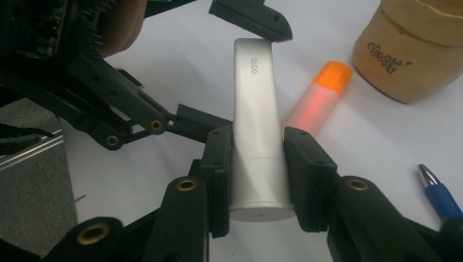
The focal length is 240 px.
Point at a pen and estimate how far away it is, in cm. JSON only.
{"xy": [439, 197], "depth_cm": 15.0}
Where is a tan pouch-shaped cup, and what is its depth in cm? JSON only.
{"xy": [407, 54], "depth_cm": 17.2}
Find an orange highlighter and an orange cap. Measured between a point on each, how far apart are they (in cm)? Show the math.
Orange highlighter: pixel (312, 109), depth ≈ 19.1 cm
Orange cap: pixel (333, 76), depth ≈ 20.5 cm
Offset in the image plane ≈ 3.8 cm
Depth offset = 20.5 - 19.1 = 1.4 cm
Straight-line distance = sqrt(offset in the image plane^2 + depth offset^2) = sqrt(3.8^2 + 1.4^2) = 4.0 cm
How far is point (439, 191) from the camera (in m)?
0.151
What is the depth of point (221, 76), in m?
0.241
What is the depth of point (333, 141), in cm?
18.9
